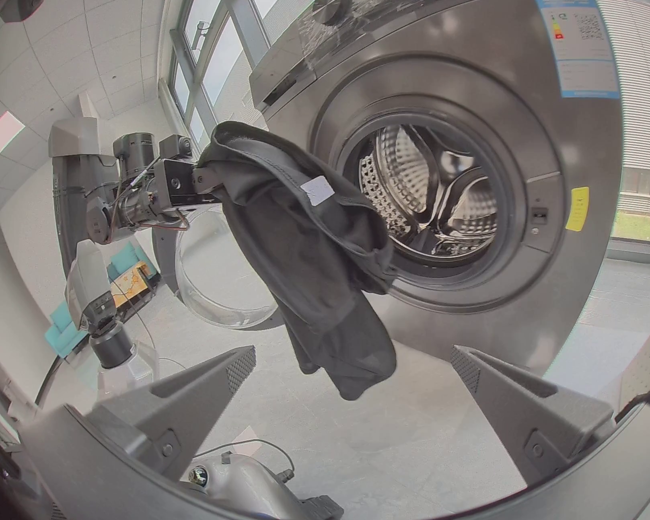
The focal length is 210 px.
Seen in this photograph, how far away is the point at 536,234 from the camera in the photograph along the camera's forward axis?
0.597ft

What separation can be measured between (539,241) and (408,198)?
467 millimetres

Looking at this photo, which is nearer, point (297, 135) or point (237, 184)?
point (237, 184)

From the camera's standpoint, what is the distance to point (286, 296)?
20.8 cm

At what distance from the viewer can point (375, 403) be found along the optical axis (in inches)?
19.83

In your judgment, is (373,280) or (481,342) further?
(481,342)

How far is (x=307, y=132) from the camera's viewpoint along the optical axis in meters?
0.349

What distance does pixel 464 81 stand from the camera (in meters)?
0.143

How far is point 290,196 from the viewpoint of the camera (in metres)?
0.182

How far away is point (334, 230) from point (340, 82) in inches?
9.31

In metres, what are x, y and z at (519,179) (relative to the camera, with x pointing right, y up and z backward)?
(0.221, 0.089, -0.168)

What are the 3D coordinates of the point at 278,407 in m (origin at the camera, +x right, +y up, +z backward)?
(-0.160, -0.479, -0.602)

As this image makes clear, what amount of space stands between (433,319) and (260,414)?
62.1cm

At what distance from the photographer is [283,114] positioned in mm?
359

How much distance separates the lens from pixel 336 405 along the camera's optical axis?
0.544 m

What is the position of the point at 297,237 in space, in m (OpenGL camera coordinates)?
(-0.026, 0.021, -0.200)

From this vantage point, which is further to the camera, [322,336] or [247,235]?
[322,336]

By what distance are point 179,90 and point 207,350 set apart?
141.34 inches

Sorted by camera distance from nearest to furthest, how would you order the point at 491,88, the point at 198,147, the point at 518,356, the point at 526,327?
the point at 491,88 → the point at 526,327 → the point at 518,356 → the point at 198,147

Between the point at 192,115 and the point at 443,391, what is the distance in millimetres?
3837

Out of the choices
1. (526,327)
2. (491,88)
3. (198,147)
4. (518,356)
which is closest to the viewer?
(491,88)

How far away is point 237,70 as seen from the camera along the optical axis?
124.9 cm

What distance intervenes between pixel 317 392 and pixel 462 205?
0.711 metres
